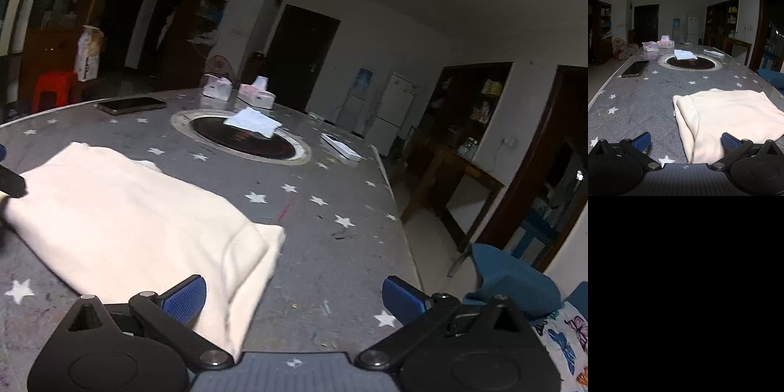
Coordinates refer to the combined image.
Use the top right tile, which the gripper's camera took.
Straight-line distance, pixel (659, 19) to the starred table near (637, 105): 4.947 meters.
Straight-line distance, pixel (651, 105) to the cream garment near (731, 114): 0.169 meters.
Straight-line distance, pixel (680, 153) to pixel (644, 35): 4.985 meters.
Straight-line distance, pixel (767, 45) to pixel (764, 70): 2.551 meters.
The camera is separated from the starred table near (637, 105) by 0.237 meters.
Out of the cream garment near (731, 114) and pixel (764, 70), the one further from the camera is pixel (764, 70).
